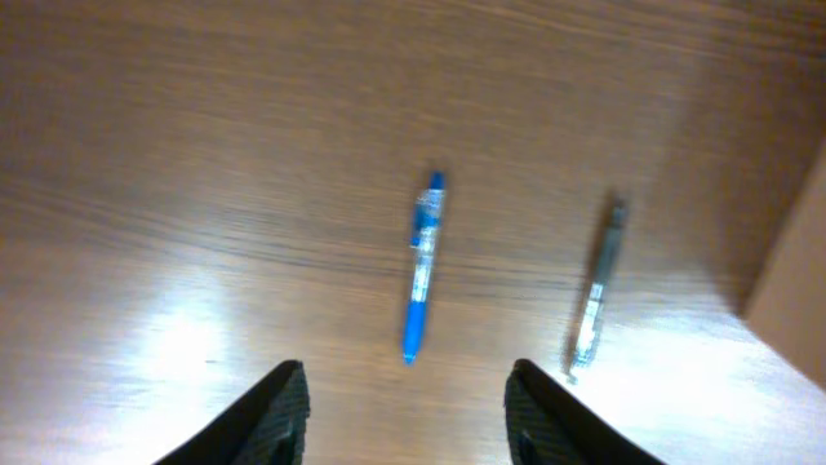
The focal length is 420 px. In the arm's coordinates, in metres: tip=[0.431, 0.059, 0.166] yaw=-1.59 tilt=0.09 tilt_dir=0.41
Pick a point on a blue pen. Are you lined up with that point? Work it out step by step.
Blue pen: at (431, 199)
Going straight down, the gripper lands at: (423, 182)
Gap right in the image ~ 0.006 m
Gap up in the image ~ -0.010 m
Image right, in the arm's axes = (cos(yaw), sin(yaw)) = (cos(-1.59), sin(-1.59)) = (-0.019, -1.000)
Image up, in the arm's axes = (-sin(yaw), cos(yaw)) = (1.000, -0.019)
Move = gap right * image right + gap up * image up = 0.006 * (-0.019, -1.000) + (-0.010) * (1.000, -0.019) = (-0.010, -0.006) m
New position = tip + move = (0.431, 0.059) + (-0.010, -0.006) = (0.421, 0.053) m
Distance to move = sqrt((-0.010)**2 + (-0.006)**2) = 0.012 m
Lined up (within 0.02 m)? 0.012 < 0.02, so yes
